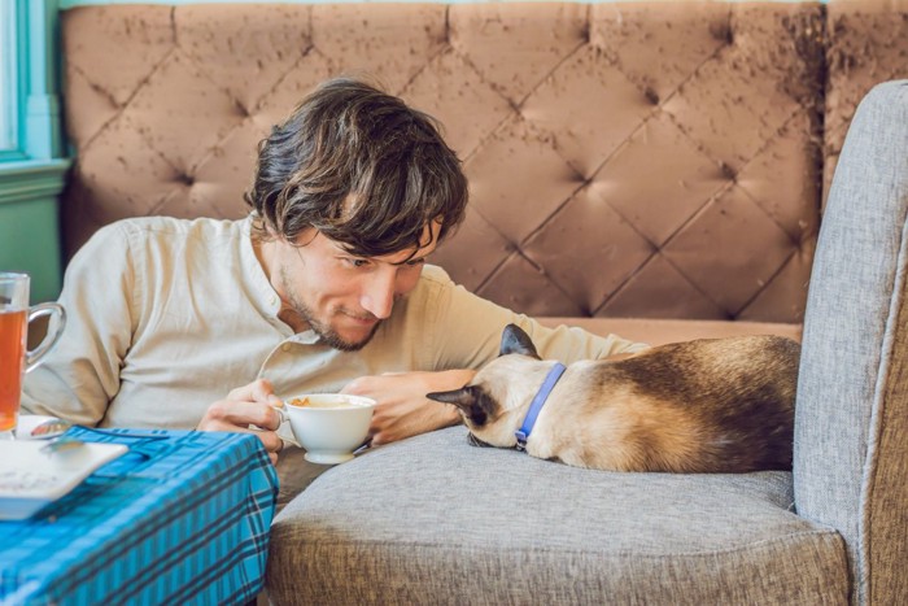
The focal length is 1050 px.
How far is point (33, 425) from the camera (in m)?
1.187
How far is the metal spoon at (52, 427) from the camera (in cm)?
116.5
